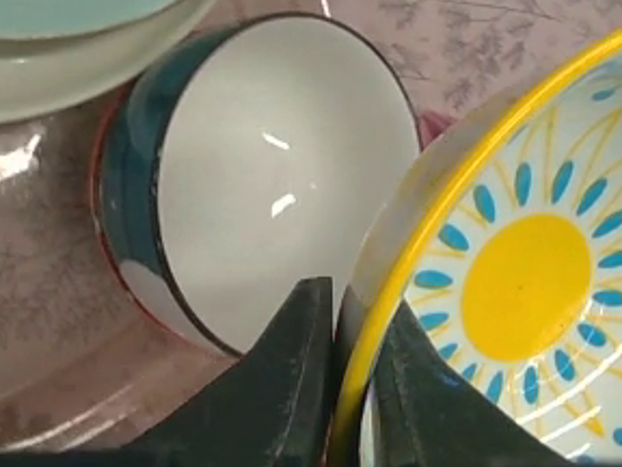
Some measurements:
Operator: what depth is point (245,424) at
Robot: 8.7 centimetres
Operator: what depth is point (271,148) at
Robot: 29.9 centimetres
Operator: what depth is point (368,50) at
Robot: 28.7 centimetres
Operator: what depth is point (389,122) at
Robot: 30.0 centimetres
